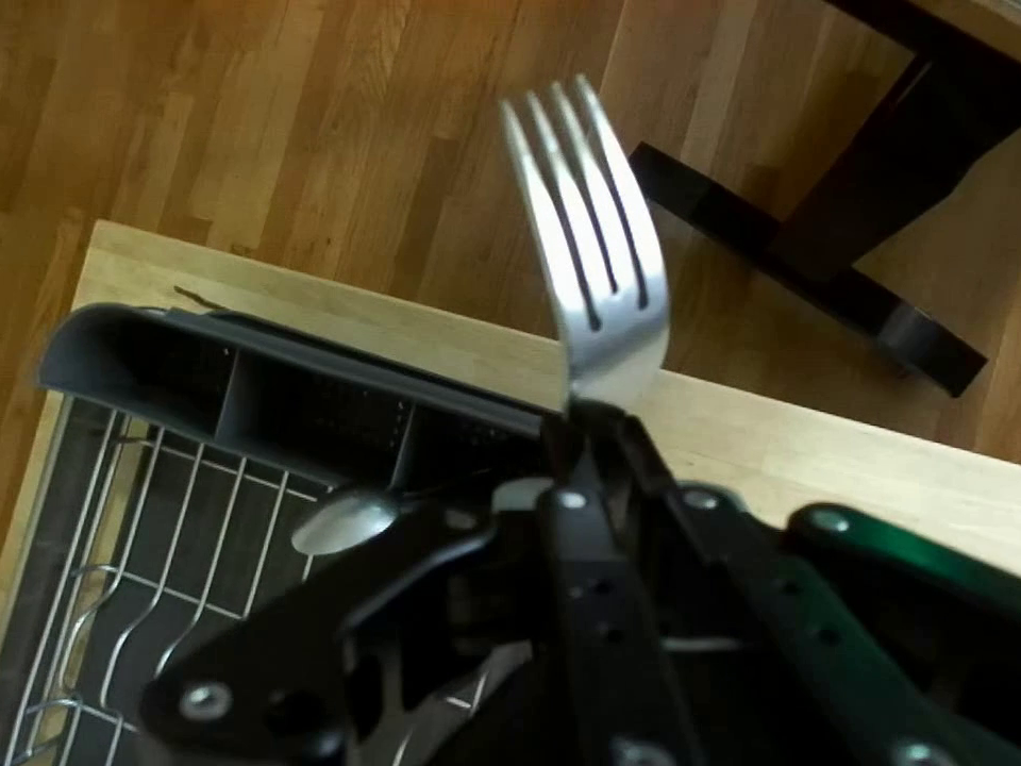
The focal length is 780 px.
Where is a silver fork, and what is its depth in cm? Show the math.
Position in the image: (582, 195)
Endpoints: (540, 258), (654, 230)
Apparent size = √((654 - 540)² + (258 - 230)²) = 117 px
Physical size ≈ 2.2 cm
Depth = focal length · physical size / apparent size = 780 · 2.2 / 117 = 14.7 cm
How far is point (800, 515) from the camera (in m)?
0.122
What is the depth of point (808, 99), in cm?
132.6
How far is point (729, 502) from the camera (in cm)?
12.8
